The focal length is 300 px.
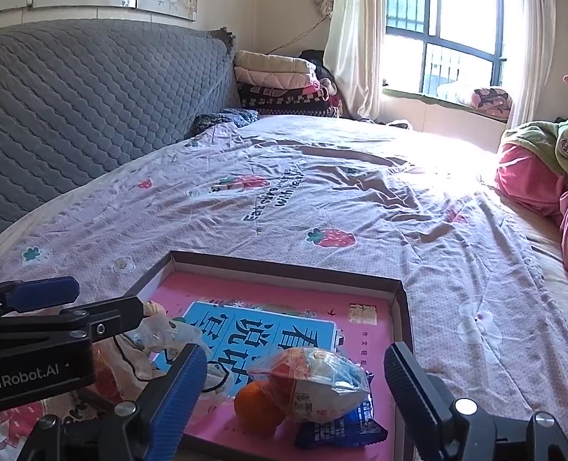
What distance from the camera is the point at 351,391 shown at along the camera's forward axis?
154mm

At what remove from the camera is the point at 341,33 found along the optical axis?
2119 mm

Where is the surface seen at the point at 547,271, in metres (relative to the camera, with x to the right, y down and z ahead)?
(0.496, 0.058, 0.393)

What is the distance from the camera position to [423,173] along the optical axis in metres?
0.747

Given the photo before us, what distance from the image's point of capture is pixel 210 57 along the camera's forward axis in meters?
1.423

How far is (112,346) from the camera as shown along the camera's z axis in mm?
187

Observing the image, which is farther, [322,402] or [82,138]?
[82,138]

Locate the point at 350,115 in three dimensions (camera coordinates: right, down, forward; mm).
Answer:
(550, -1004, 2378)

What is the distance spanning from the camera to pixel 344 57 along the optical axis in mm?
2214

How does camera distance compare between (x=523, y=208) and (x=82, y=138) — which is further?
(x=82, y=138)

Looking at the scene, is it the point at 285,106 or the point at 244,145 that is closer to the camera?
the point at 244,145

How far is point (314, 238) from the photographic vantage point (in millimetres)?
466

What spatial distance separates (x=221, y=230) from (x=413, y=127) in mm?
2586

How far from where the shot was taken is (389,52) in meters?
2.723

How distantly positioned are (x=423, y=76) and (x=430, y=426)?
3.637 metres

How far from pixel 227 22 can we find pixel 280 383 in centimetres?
248.0

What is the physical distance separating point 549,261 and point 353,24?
97.39 inches

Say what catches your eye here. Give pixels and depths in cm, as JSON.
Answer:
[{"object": "glossy snack bag", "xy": [318, 383], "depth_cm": 15.7}]
